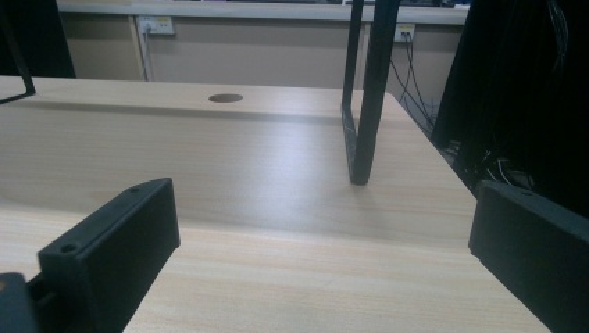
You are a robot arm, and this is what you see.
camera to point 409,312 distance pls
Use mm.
about 135 mm
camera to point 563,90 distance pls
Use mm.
about 1015 mm
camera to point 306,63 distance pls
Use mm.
about 1562 mm
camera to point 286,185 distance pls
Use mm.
about 232 mm
